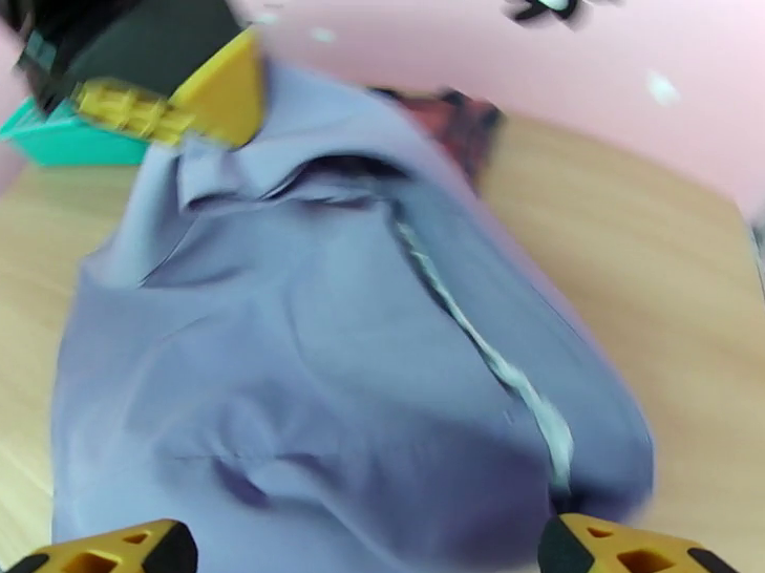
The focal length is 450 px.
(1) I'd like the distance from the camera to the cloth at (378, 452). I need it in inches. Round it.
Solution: ~10 inches.
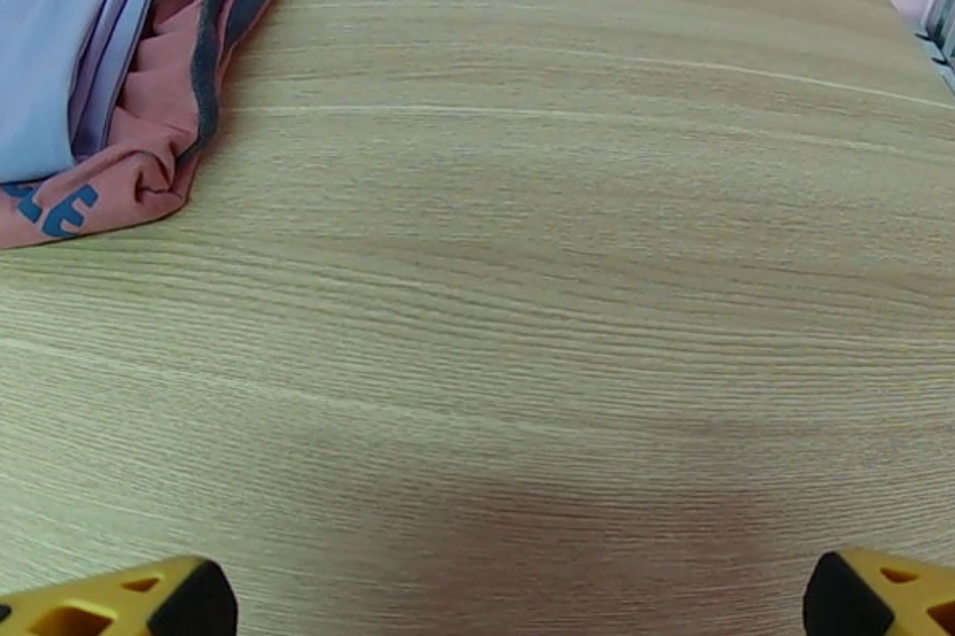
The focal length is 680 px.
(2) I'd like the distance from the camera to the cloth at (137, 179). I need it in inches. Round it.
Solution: ~8 inches.
